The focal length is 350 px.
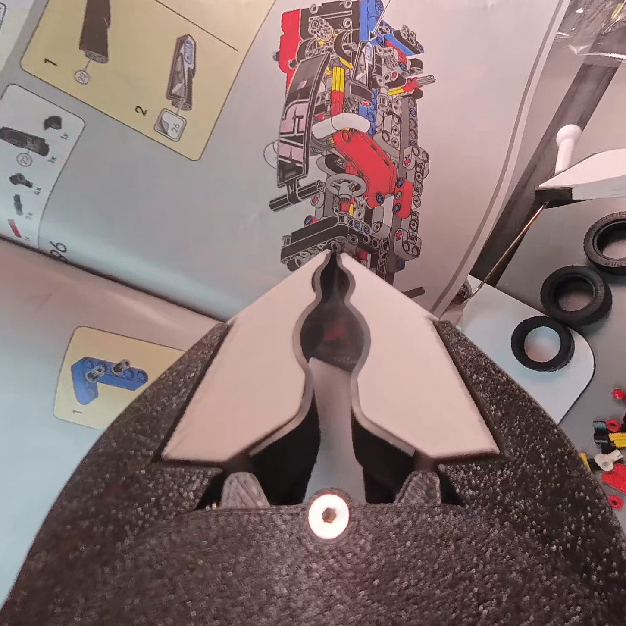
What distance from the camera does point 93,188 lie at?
133 mm

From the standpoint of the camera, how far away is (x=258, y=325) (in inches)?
3.84

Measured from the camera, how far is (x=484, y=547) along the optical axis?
0.159 feet

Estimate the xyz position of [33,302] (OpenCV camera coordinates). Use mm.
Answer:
(-101, -5, 138)

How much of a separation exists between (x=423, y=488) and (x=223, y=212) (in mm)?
119

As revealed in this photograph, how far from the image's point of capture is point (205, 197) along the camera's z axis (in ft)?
0.45

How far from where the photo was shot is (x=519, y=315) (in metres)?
0.28

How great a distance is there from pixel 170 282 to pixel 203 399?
0.270 ft

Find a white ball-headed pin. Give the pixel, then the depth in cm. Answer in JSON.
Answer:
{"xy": [568, 143], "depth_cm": 19.0}

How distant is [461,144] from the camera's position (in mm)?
146

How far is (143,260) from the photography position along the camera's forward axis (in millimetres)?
143

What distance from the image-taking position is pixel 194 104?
5.09 inches

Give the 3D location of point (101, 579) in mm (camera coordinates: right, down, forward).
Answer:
(-27, 35, 51)

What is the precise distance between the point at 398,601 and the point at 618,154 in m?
0.17

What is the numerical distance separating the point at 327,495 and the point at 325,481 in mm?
95

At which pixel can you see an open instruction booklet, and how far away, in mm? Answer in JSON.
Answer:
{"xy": [210, 192], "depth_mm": 137}
